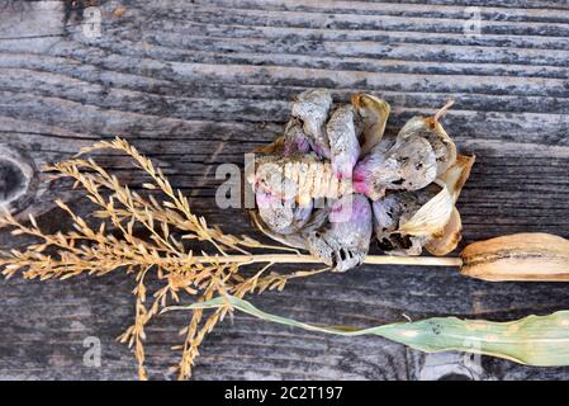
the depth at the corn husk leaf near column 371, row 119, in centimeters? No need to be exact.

The depth is 106 cm.

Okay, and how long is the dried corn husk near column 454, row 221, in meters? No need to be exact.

I make the dried corn husk near column 454, row 221 about 0.09 m.

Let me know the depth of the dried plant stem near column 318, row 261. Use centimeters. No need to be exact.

That's 110 cm.

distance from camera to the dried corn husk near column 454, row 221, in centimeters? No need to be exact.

Its depth is about 105 cm.

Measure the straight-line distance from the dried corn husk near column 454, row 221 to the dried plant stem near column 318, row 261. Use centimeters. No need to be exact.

About 13 cm.

